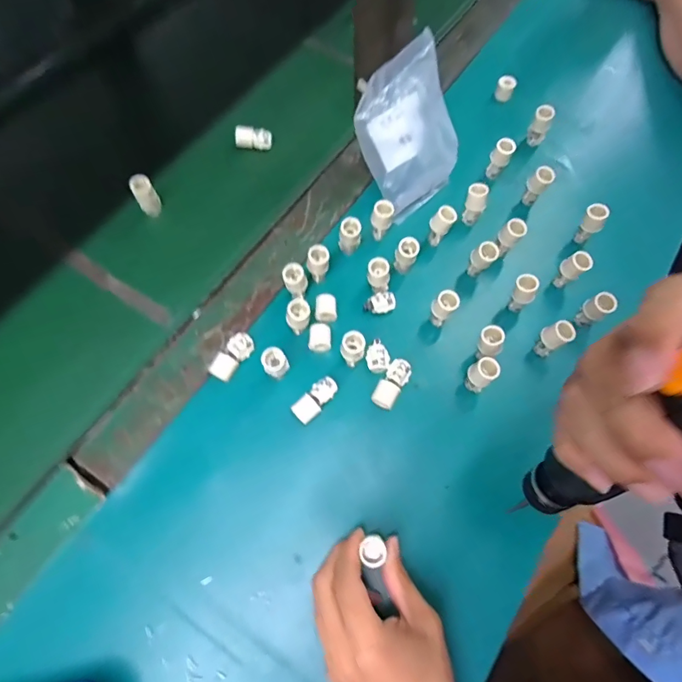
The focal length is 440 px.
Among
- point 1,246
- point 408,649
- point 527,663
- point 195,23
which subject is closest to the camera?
point 408,649

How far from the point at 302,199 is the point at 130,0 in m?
0.437

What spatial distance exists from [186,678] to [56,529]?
14.9 centimetres

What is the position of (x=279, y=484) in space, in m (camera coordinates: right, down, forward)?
(-0.050, 0.117, 0.357)

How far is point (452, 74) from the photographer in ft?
1.815

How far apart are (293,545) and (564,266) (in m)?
0.338

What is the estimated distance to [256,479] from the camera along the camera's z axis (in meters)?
0.357

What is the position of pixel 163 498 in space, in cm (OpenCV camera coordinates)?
(-14.2, 12.6, 35.1)

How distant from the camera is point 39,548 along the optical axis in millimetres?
340

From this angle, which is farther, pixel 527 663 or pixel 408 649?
pixel 527 663

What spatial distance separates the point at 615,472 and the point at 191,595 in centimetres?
30.4

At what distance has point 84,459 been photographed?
0.366m

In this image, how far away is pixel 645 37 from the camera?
564 millimetres

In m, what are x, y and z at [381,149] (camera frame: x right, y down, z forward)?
(0.040, -0.189, 0.434)

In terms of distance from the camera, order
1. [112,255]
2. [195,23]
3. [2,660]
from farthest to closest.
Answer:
[195,23] > [112,255] > [2,660]

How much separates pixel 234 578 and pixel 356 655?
0.113 metres

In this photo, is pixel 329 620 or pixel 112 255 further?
pixel 112 255

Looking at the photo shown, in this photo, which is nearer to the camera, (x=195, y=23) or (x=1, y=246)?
(x=1, y=246)

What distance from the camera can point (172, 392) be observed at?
38.6 centimetres

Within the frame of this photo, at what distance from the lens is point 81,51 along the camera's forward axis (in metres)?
0.615

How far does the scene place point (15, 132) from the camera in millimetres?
578

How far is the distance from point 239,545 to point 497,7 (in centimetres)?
71.7

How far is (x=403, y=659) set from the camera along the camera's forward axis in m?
0.262
